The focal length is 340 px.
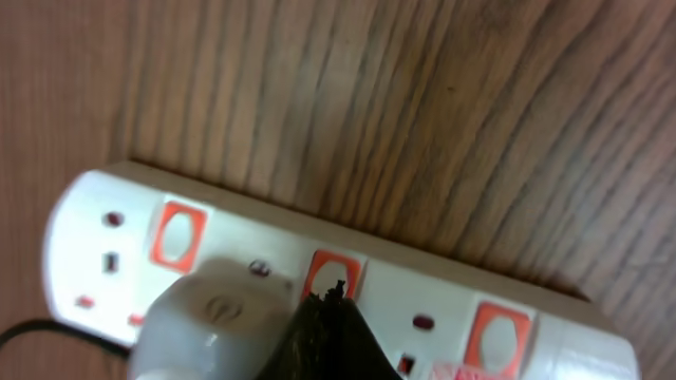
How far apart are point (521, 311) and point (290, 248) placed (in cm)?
7.3

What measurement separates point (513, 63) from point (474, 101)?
0.015 m

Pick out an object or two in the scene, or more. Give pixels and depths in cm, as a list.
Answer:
- socket (424,285): 10.6 cm
- pale plug (211,316): 8.7 cm

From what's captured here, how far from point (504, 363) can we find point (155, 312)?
0.101 metres

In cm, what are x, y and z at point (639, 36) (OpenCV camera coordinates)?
(8.5, -4.2, 9.5)

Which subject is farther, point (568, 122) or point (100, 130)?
point (100, 130)

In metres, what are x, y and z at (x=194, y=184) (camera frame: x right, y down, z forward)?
(-0.052, -0.002, 0.128)

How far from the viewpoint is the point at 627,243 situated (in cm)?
11.1

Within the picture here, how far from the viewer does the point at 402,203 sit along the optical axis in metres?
0.121

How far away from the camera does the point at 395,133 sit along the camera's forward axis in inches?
4.49

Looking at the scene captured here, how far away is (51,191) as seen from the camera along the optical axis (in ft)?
0.482

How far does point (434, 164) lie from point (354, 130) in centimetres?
2.9

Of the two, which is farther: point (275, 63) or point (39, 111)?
point (39, 111)

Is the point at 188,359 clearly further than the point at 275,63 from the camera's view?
No

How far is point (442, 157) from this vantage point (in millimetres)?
114

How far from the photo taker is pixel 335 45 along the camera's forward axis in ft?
0.358

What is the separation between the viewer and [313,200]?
12.6 centimetres

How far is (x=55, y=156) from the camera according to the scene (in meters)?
0.141
